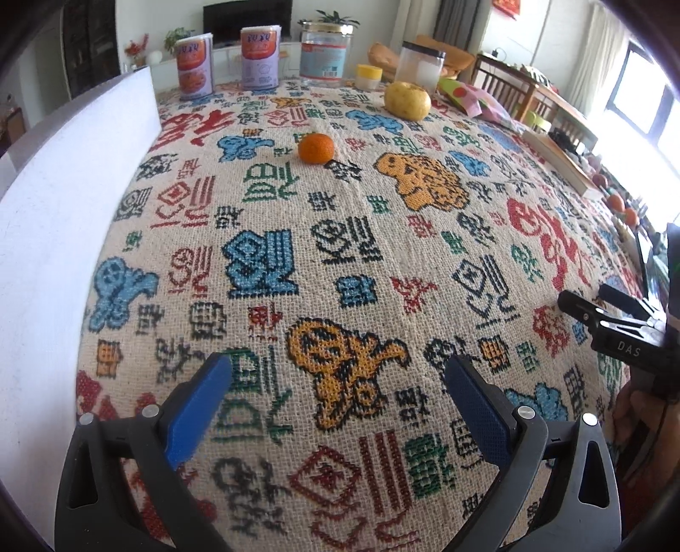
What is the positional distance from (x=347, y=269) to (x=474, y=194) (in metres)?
0.163

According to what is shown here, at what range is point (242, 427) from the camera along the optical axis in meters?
0.099

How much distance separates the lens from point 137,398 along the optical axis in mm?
95

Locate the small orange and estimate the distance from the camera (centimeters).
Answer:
[315,147], 19.6 centimeters

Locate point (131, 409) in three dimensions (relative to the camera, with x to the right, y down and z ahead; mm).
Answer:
(-104, 65, 90)

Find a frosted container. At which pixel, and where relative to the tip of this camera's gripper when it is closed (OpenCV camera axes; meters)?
(420, 66), offset (0.151, -0.422, 0.206)

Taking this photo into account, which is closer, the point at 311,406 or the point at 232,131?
the point at 311,406

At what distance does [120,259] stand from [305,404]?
6.11 inches

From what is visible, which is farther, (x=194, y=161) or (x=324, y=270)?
(x=194, y=161)

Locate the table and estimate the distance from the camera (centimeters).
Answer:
[383,263], 15.7 centimeters

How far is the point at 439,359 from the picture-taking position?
128mm

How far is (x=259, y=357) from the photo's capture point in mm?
119

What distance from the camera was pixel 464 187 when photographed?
0.727 ft

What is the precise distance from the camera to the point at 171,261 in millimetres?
141

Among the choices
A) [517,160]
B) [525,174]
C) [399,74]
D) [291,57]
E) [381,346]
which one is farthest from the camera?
[291,57]

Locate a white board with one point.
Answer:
(64, 221)

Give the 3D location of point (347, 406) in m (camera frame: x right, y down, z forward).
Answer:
(0.005, 0.057, 0.111)

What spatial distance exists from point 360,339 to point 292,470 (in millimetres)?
72

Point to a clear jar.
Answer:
[324, 53]

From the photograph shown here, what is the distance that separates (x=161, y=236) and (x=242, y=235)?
0.204 feet

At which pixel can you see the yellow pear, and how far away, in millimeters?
(407,100), 278 millimeters

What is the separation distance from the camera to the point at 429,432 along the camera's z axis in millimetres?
105

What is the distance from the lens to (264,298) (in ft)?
0.447
